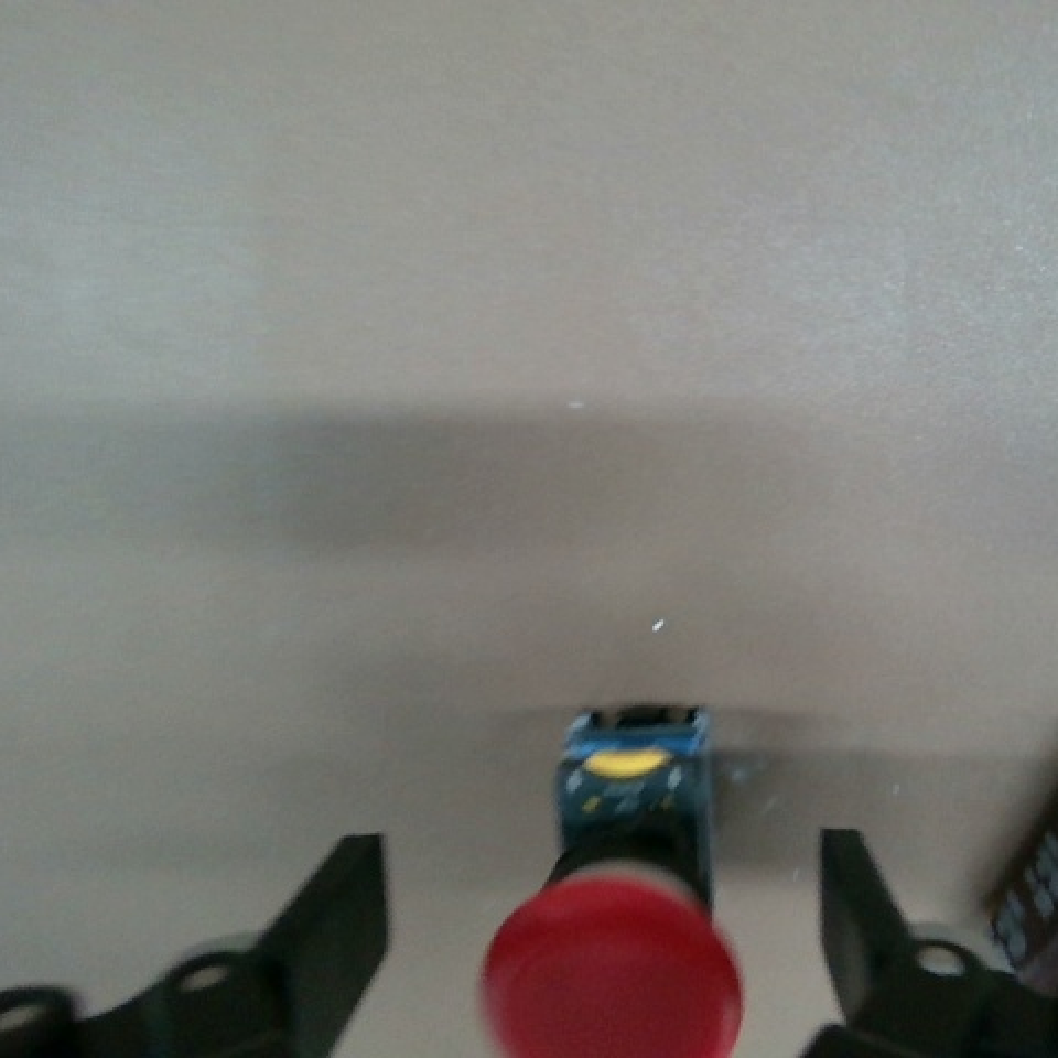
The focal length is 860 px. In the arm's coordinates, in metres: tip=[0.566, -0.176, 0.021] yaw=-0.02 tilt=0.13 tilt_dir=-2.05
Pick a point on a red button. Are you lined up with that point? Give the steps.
Red button: pixel (605, 968)
Spot straight below the gripper: (605, 861)
Offset right in the image ≈ 0.006 m
Offset up in the image ≈ 0.013 m (measured parallel to the ground, though from here the point appears below the landing spot)
Image right, in the arm's axes = (cos(yaw), sin(yaw)) = (cos(-0.02), sin(-0.02)) = (1.000, -0.020)
Image up, in the arm's axes = (-sin(yaw), cos(yaw)) = (0.020, 1.000)
Move = offset right × image right + offset up × image up = 0.006 × (1.000, -0.020) + 0.013 × (0.020, 1.000) = (0.006, 0.013) m
Target = tip + move = (0.566, -0.176) + (0.006, 0.013) = (0.572, -0.163) m
Distance to move = √(0.006² + 0.013²) = 0.014 m
Lined up (within 0.02 m)? 0.014 < 0.02, so yes
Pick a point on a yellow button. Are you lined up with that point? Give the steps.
Yellow button: pixel (611, 761)
Spot straight below the gripper: (605, 861)
Offset right in the image ≈ 0.002 m
Offset up in the image ≈ 0.022 m
Image right, in the arm's axes = (cos(yaw), sin(yaw)) = (cos(-0.02), sin(-0.02)) = (1.000, -0.020)
Image up, in the arm's axes = (-sin(yaw), cos(yaw)) = (0.020, 1.000)
Move = offset right × image right + offset up × image up = 0.002 × (1.000, -0.020) + 0.022 × (0.020, 1.000) = (0.002, 0.022) m
Target = tip + move = (0.566, -0.176) + (0.002, 0.022) = (0.568, -0.154) m
Distance to move = √(0.002² + 0.022²) = 0.022 m
Lined up (within 0.02 m)? 0.022 ≥ 0.02, so no
